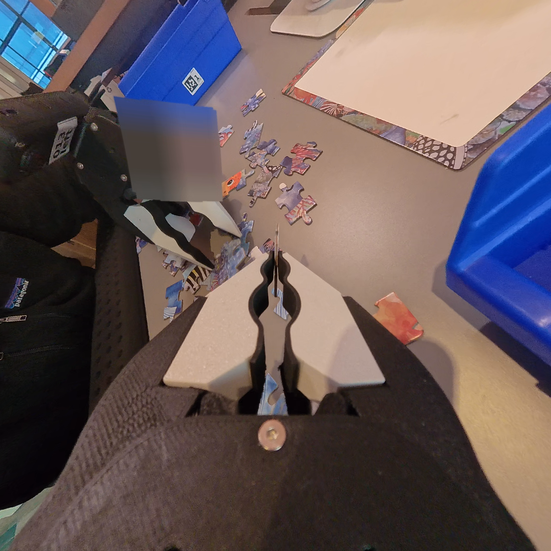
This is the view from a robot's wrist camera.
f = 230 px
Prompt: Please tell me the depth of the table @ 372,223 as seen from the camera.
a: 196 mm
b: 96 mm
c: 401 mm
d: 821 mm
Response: a: 196 mm

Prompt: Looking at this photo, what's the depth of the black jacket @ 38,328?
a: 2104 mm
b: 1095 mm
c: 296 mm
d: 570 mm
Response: c: 296 mm

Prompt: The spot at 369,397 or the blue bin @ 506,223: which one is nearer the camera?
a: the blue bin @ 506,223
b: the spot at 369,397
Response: b: the spot at 369,397

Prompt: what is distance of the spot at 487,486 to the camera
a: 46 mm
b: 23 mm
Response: a: 46 mm

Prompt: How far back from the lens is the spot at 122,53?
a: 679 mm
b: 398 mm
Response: a: 679 mm

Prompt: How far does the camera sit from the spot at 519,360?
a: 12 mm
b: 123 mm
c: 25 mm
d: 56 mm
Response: b: 123 mm

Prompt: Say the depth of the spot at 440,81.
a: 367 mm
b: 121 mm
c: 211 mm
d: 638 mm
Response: c: 211 mm

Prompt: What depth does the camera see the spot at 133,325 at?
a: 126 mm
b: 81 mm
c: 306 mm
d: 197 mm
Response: c: 306 mm

